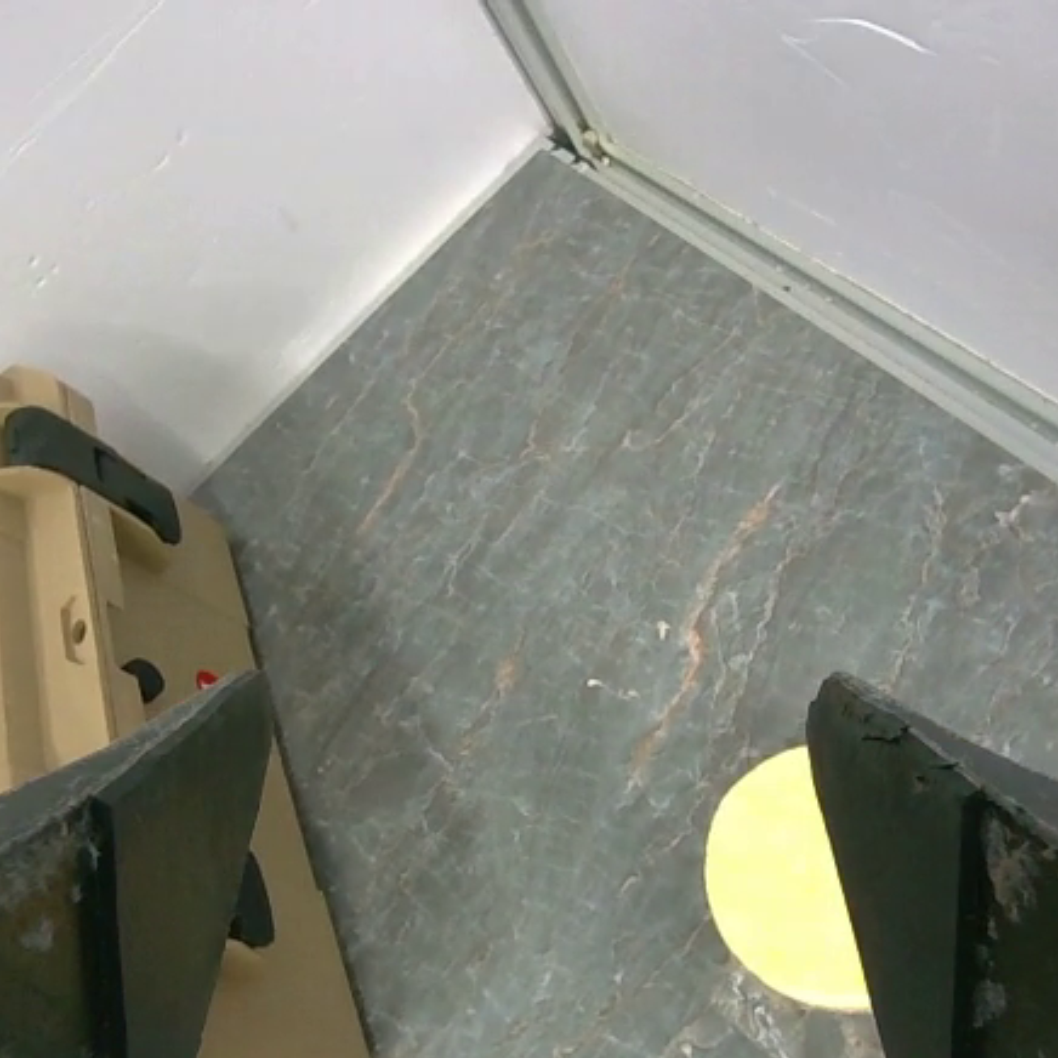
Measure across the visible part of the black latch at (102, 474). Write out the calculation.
Physical span ≈ 11.5 cm
Opposite edges: (6, 426), (179, 514)
Span in pixels = √((179 - 6)² + (514 - 426)²) = 194 px
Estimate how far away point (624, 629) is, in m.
0.53
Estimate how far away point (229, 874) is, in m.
0.13
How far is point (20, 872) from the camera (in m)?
0.08
